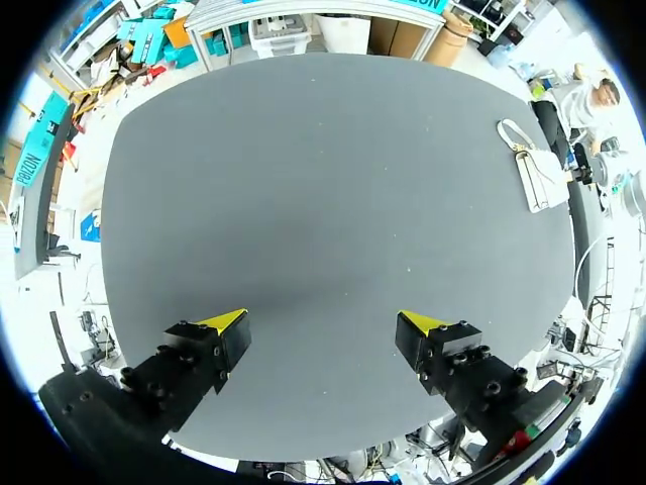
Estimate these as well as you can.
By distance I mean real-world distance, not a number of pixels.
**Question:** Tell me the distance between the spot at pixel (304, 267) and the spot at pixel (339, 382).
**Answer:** 0.16 meters

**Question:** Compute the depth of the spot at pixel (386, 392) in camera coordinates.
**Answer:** 0.24 meters

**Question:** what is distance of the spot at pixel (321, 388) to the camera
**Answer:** 0.23 meters

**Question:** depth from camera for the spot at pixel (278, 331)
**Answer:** 0.24 meters

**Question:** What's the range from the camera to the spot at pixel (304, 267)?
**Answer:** 0.25 meters

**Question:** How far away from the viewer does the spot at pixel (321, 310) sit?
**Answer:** 0.24 meters

